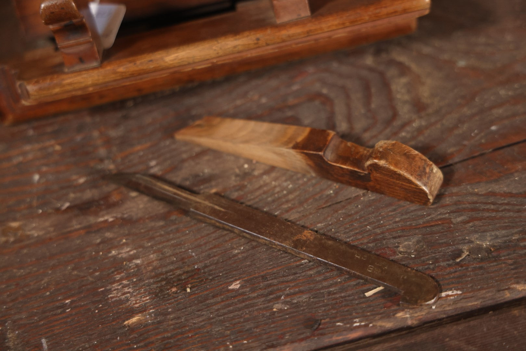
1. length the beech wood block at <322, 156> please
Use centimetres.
~15.0cm.
